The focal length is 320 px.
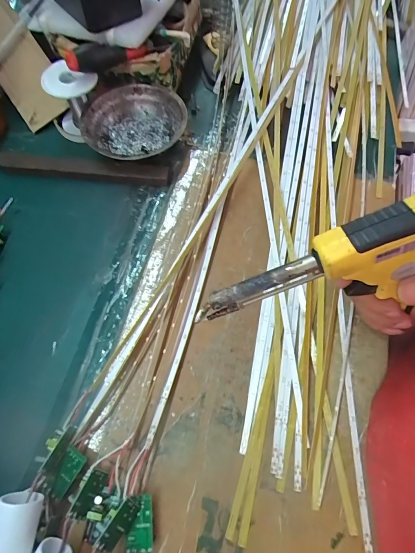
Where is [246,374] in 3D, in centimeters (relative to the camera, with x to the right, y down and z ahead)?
(3.8, 9.4, 31.2)

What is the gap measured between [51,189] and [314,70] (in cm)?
37.6

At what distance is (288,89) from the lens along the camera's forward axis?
0.413m

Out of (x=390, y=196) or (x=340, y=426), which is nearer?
(x=340, y=426)

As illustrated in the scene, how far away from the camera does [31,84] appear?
0.428 meters

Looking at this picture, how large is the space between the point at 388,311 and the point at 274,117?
0.872 ft

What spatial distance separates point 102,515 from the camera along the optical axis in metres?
0.255

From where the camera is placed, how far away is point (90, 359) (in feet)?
1.054

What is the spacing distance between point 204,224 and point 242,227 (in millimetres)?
49

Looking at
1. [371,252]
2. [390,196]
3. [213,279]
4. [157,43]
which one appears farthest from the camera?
[157,43]

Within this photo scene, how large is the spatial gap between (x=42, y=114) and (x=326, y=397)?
0.487m

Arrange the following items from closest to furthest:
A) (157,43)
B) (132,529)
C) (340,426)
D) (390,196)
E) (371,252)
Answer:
(371,252) → (132,529) → (340,426) → (390,196) → (157,43)

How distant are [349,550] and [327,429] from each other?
3.43 inches

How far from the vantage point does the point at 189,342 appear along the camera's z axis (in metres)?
0.322

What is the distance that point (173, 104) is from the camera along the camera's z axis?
415 millimetres

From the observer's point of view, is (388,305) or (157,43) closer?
(388,305)

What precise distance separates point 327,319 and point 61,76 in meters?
0.417

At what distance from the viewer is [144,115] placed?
43.9 centimetres

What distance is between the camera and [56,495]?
0.263 metres

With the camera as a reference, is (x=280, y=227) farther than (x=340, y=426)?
Yes

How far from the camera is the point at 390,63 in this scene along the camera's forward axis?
480mm

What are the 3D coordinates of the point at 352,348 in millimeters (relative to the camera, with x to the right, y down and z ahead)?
(143, 71, 319)

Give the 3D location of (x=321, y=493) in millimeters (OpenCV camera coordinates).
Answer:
(95, 182, 270)
